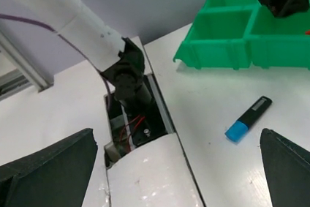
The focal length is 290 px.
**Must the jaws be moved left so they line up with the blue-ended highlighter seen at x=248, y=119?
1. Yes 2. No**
2

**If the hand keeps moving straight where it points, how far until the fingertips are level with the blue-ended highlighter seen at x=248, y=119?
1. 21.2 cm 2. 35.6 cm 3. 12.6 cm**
1

